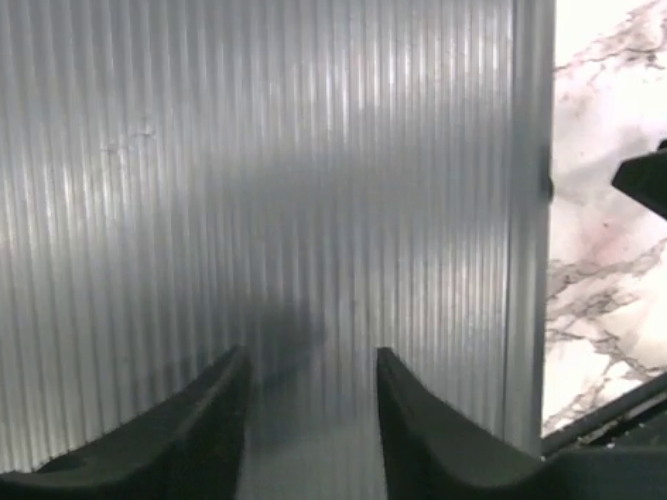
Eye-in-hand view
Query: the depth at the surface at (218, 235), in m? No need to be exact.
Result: Somewhere near 0.16 metres.
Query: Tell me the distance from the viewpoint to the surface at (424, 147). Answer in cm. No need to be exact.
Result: Depth: 18 centimetres.
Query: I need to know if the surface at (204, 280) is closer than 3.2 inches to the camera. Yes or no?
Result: No.
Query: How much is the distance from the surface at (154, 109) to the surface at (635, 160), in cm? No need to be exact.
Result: Roughly 20 centimetres in a straight line.
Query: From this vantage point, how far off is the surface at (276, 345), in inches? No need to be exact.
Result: Estimated at 7 inches.
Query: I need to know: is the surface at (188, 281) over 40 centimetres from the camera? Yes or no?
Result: No.
